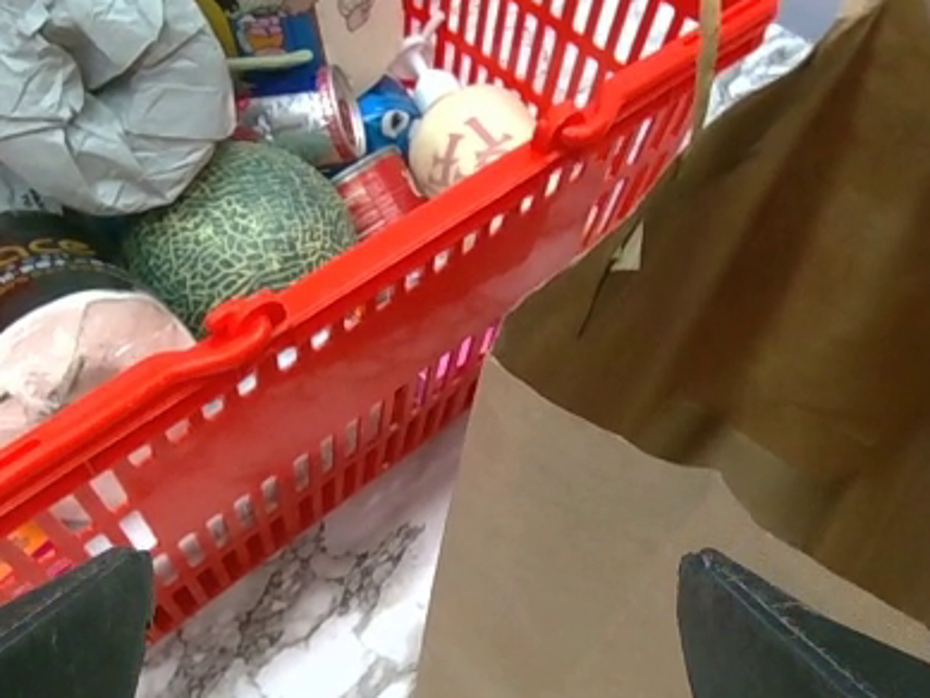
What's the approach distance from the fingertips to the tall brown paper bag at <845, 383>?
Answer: about 23.9cm
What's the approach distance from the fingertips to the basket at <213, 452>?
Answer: about 15.2cm
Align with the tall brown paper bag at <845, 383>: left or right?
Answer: right
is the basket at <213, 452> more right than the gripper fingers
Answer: nope
